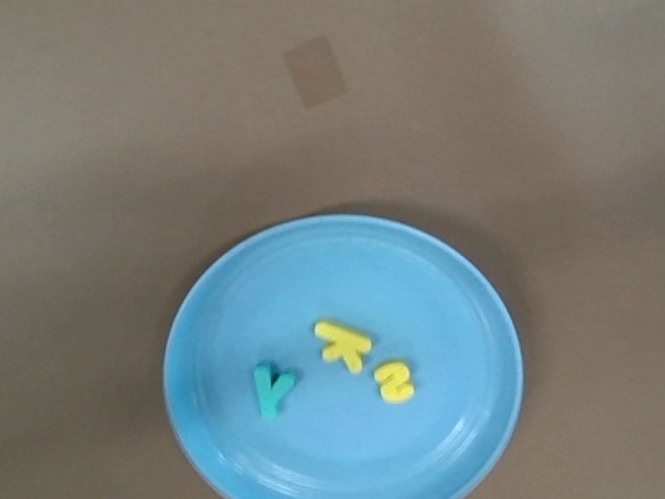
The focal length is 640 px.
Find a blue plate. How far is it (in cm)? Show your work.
Pixel: (347, 463)
Edge pixels: (165, 375), (522, 375)
Size in the image = 522 - 165 = 357 px
Physical size: about 19.8 cm
Distance = focal length * physical size / size in the image = 640 * 19.8 / 357 = 35.5 cm
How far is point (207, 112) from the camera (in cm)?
32.5
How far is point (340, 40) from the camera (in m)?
0.314
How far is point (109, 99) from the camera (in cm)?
32.2
